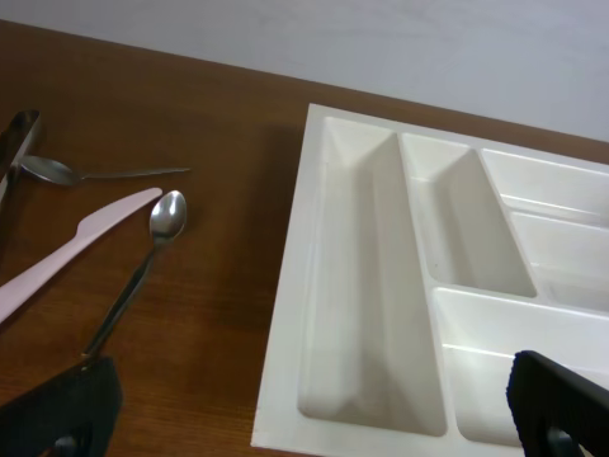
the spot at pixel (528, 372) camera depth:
8.6 cm.
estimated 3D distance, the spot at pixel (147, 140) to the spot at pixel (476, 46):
44.2 cm.
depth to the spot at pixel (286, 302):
22.3 cm.
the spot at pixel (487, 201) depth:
35.7 cm.
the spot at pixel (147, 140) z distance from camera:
40.8 cm.
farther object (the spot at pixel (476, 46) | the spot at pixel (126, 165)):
The spot at pixel (476, 46).
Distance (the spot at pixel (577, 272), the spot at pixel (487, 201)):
10.9 cm.
